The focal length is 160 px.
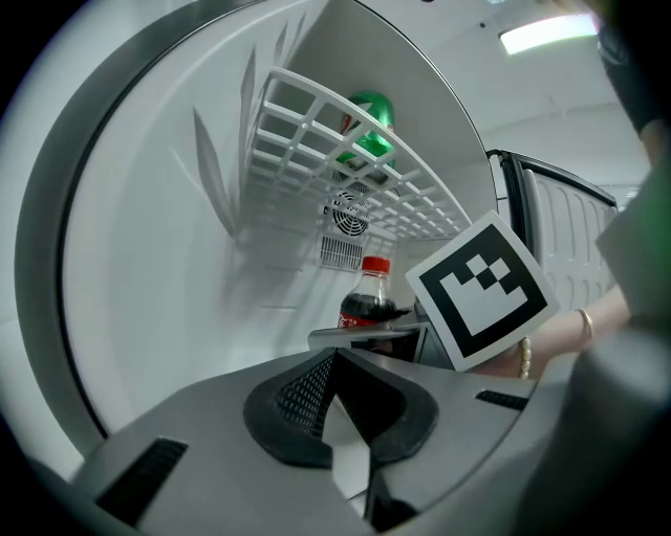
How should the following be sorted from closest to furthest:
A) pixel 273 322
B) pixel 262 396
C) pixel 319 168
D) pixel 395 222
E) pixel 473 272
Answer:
1. pixel 262 396
2. pixel 473 272
3. pixel 319 168
4. pixel 273 322
5. pixel 395 222

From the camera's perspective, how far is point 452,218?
0.197 meters

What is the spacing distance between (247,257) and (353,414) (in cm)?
20.9

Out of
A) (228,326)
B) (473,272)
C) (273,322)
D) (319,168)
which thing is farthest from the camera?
(273,322)

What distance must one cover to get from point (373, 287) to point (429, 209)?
139mm

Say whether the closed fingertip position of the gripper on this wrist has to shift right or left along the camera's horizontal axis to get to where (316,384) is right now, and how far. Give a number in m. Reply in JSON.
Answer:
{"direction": "left", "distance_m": 0.019}

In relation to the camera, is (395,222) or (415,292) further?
(395,222)

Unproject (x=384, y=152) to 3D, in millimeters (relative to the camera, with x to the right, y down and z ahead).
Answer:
(47, -113, 127)

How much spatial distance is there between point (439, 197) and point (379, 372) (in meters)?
0.361

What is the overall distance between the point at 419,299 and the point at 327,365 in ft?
0.226

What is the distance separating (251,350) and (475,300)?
0.266m

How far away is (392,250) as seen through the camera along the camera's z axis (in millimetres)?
348

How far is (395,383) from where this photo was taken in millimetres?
58

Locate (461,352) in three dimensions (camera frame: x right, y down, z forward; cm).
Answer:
(6.6, 4.2, 6.3)

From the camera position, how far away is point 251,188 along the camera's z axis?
0.629ft

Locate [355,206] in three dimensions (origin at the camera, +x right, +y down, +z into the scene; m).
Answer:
(0.033, -0.099, 0.234)

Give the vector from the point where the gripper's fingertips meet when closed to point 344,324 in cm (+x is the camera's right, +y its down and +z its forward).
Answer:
(0.1, 0.0, 4.1)

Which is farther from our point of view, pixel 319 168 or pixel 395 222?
pixel 395 222

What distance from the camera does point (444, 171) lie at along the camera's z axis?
268 mm

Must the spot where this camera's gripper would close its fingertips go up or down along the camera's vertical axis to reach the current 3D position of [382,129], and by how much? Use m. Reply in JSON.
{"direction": "up", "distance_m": 0.151}

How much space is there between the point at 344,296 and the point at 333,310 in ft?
0.104

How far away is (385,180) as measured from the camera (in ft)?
0.508

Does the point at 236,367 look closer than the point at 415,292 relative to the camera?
No

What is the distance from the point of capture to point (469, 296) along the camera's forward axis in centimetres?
6.8

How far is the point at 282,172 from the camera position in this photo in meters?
0.153

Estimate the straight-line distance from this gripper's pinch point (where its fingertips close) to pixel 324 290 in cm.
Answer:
15.9

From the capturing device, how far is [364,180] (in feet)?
0.504
